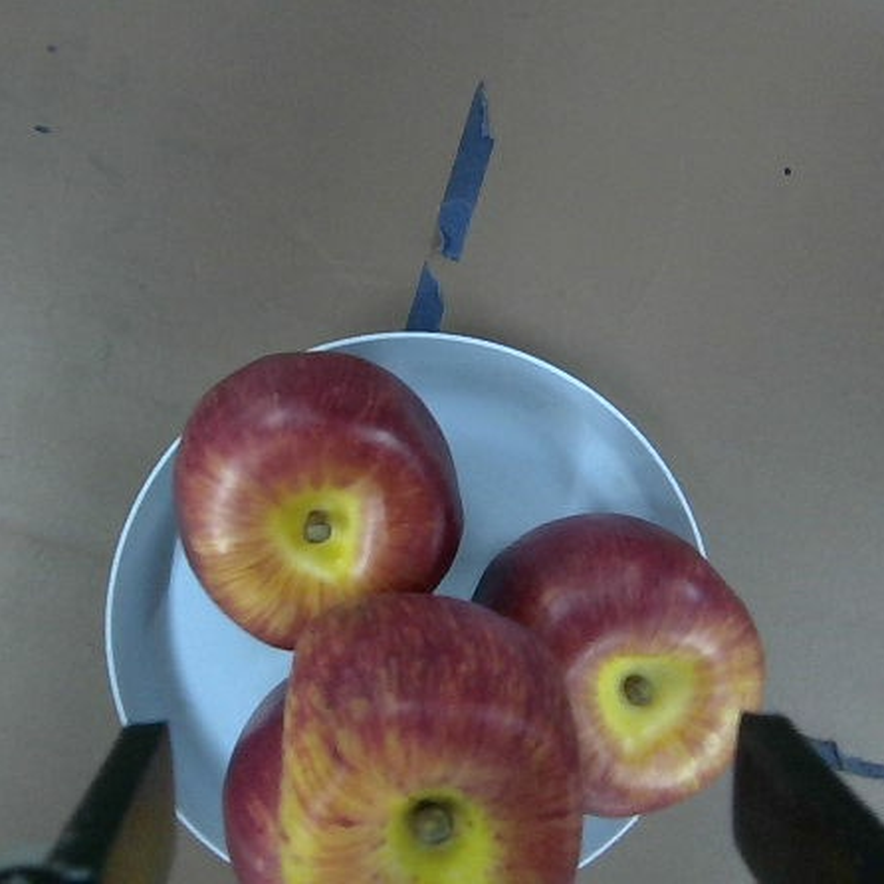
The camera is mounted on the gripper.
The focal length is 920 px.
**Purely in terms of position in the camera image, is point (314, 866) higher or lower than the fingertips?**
lower

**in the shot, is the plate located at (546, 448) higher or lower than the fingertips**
higher

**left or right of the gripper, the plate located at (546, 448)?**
right

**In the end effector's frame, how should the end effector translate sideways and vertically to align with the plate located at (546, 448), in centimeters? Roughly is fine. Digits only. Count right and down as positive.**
4, -3

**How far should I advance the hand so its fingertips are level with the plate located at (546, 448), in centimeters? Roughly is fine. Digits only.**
13

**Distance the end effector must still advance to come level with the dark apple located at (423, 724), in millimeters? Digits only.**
6

